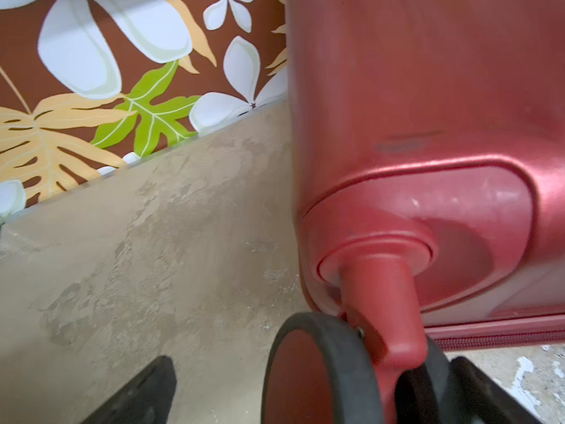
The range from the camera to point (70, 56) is 15.8 inches.
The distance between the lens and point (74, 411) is 12.1 inches.
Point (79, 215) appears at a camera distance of 18.0 inches.
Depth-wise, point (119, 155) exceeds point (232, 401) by 9.5 inches.
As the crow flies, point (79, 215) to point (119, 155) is 4.7 inches.
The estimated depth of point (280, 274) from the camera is 13.3 inches.
